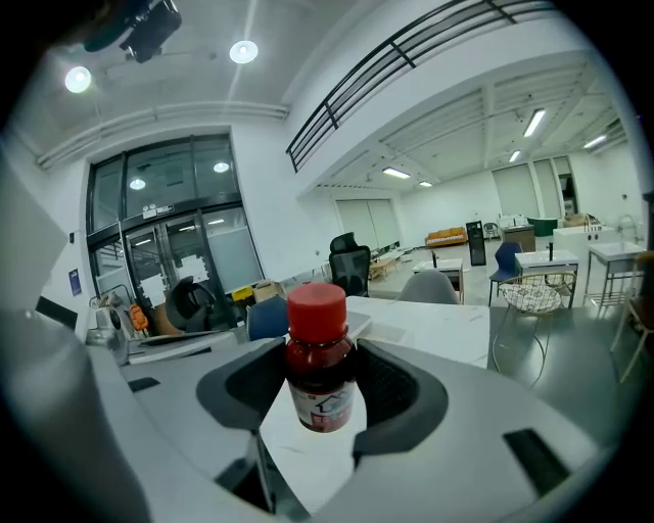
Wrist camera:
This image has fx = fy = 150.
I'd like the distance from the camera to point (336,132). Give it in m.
Roughly 1.88 m from the viewpoint.
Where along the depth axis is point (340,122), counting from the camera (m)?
Approximately 1.96 m.
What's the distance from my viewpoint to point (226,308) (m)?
That's 2.65 m.
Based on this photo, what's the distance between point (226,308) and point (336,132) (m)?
I get 3.60 m.
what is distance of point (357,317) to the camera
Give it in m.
Somewhere near 0.49 m.
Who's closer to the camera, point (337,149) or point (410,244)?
That's point (337,149).
